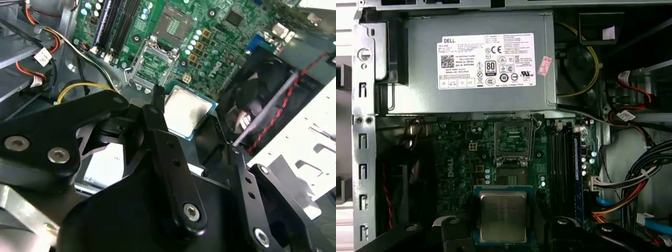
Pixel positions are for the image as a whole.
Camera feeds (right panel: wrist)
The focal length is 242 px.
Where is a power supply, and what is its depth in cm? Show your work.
Pixel: (478, 61)
Opposite edges: (408, 64), (542, 60)
Size in pixels = sqrt((542 - 408)^2 + (64 - 60)^2) = 134 px
Physical size ≈ 10.7 cm
Distance = focal length * physical size / size in pixels = 242 * 10.7 / 134 = 19.3 cm
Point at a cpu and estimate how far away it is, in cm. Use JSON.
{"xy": [503, 212], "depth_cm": 15.1}
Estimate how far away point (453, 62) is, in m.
0.191
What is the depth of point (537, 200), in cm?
13.9
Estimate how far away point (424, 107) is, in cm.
19.0
